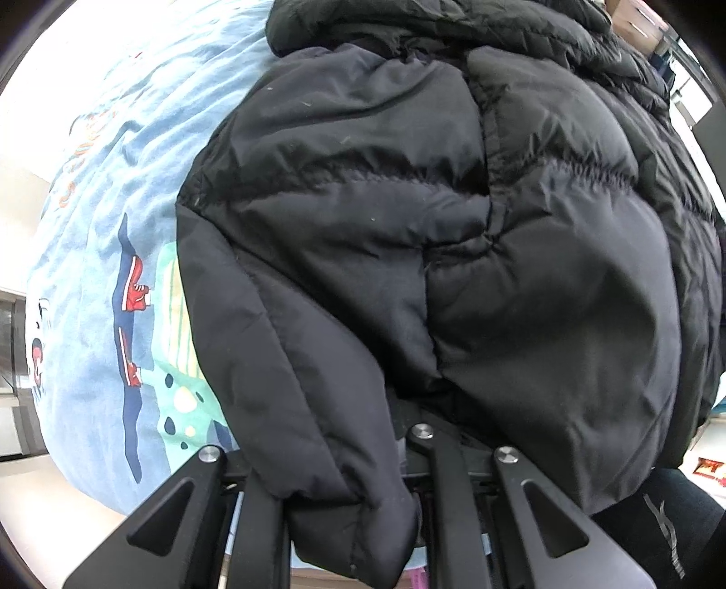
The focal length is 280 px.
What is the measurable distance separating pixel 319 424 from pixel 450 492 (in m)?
0.037

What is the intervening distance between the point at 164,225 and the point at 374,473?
0.221 meters

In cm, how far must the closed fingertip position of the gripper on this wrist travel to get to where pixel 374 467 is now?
7.1

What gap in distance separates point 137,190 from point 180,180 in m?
0.068

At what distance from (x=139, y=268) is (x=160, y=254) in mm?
26

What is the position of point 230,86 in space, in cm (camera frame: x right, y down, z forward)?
(-13.2, -22.5, 19.7)

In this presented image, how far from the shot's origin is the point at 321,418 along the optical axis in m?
0.065

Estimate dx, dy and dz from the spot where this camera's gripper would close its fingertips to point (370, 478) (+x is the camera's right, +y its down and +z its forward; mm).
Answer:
(3, 7, -72)

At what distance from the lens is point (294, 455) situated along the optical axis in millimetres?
58

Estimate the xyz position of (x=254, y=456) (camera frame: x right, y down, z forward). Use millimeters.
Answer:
(-26, 38, 59)

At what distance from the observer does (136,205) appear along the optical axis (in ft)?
0.596

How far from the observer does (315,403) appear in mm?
66

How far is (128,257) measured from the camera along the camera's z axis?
0.566 ft

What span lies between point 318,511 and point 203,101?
336 millimetres

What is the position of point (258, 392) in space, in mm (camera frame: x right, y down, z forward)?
(-25, 22, 64)

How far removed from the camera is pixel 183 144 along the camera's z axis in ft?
0.626

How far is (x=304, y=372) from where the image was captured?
68mm

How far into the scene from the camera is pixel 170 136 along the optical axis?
0.638ft

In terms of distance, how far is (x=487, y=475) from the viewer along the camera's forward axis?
0.200 feet

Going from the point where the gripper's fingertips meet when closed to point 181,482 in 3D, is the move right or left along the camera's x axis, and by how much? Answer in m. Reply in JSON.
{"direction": "left", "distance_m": 0.045}

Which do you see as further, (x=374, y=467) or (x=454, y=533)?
(x=374, y=467)
